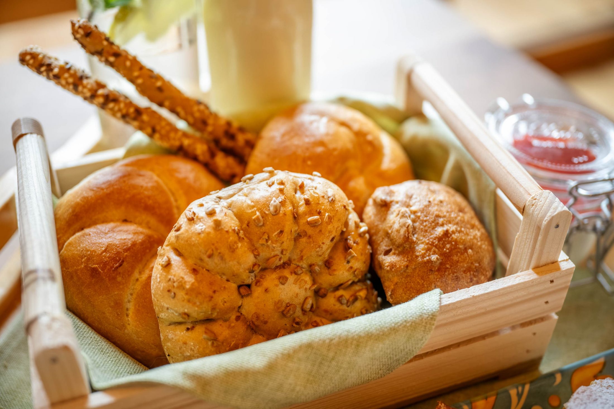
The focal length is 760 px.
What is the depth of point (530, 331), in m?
0.350
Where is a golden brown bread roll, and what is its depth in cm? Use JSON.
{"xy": [260, 265], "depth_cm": 31.9}
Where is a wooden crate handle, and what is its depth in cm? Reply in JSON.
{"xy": [494, 164], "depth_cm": 34.7}
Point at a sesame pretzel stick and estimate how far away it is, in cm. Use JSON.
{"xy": [131, 113], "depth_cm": 39.3}
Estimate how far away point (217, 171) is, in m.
0.406
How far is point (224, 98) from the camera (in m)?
0.458
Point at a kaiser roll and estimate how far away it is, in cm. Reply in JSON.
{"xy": [123, 243], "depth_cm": 34.3}
